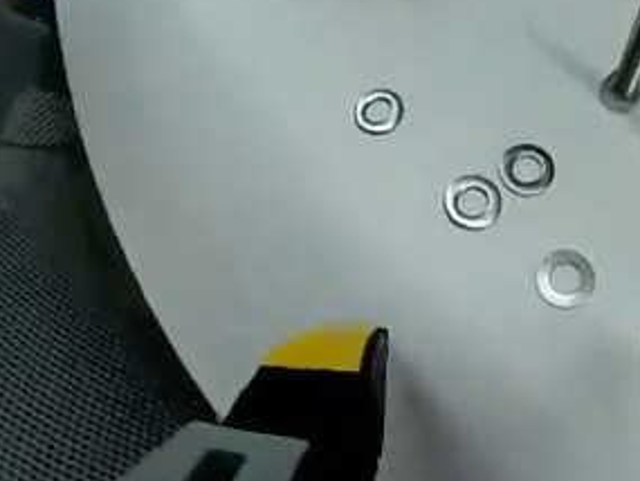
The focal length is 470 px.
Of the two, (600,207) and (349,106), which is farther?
(349,106)

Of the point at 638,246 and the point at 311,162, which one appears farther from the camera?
the point at 311,162

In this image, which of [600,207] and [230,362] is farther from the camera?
[230,362]

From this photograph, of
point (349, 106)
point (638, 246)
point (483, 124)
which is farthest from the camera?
point (349, 106)

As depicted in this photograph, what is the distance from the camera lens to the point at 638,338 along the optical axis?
12.7 cm

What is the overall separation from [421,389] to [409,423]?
12mm

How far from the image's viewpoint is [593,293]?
136 mm

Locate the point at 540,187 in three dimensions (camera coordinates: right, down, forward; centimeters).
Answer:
(7.5, -1.7, 15.0)

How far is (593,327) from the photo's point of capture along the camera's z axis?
133 millimetres

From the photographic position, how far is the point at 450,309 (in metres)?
0.151

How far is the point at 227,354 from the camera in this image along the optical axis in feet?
0.569

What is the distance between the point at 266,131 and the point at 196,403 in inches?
4.40

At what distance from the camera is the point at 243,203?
0.614ft

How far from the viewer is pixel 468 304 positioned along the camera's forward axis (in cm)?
14.9

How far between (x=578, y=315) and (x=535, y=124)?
7.2cm

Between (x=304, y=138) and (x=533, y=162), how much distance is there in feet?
0.292

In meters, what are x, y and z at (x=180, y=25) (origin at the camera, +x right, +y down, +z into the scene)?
(-0.083, -0.106, 0.232)

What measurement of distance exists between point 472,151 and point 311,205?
6.3 centimetres

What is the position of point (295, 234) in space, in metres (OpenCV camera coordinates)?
(-0.009, -0.002, 0.176)

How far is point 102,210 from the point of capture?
0.701 ft

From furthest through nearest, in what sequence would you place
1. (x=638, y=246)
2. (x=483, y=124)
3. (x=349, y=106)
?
(x=349, y=106)
(x=483, y=124)
(x=638, y=246)

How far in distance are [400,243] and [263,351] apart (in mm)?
64

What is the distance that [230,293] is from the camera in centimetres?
17.9
